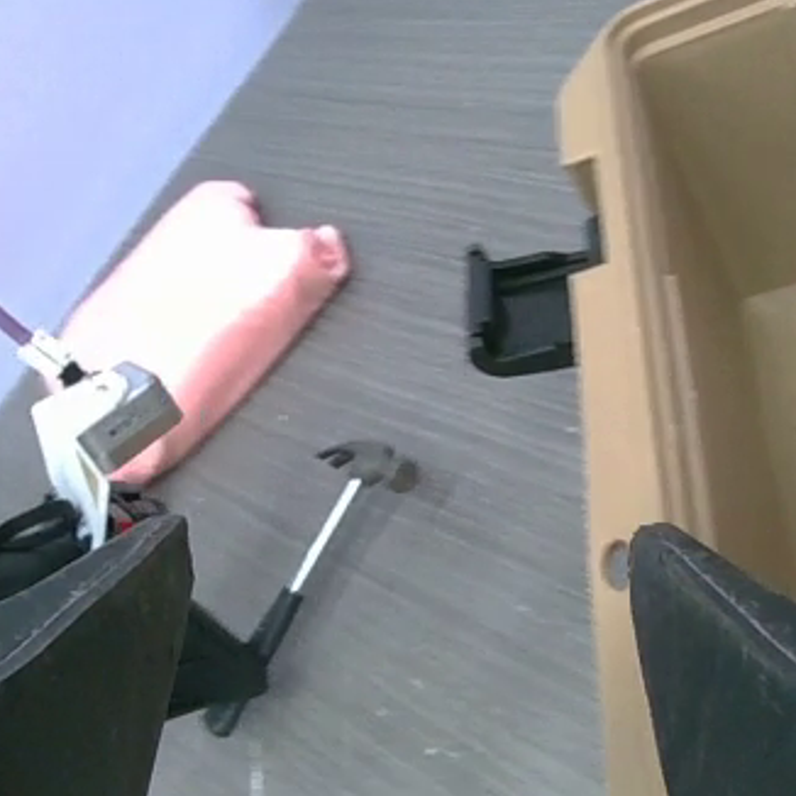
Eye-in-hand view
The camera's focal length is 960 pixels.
- If a detector's box for the silver shaft at (350, 489) landed squarely on the black latch at (518, 299), is the box displaced to the left or right of where it belongs?
- Right.
- Suppose another picture is butted against this photo's left edge. Is the black latch at (518, 299) nearer that shared border than the opposite edge?
- No.
- Between the dark tool handle at (269, 636) and the image centre, which has the smaller pixel x-coordinate, the centre or the object?
- The object.
- Sorting the silver shaft at (350, 489) and the dark tool handle at (269, 636) by pixel row counted from the top, smallest first, which ends up first in the list: the silver shaft at (350, 489) or the dark tool handle at (269, 636)?
- The silver shaft.
- If a lamp at the camera lit two equally pale objects, which would get more light, the black latch at (518, 299) or the silver shaft at (350, 489)?
- The black latch.
- Flicking between left and right images of a stereo camera here, which would appear to jump more: the black latch at (518, 299) or the silver shaft at (350, 489)?
- The black latch.
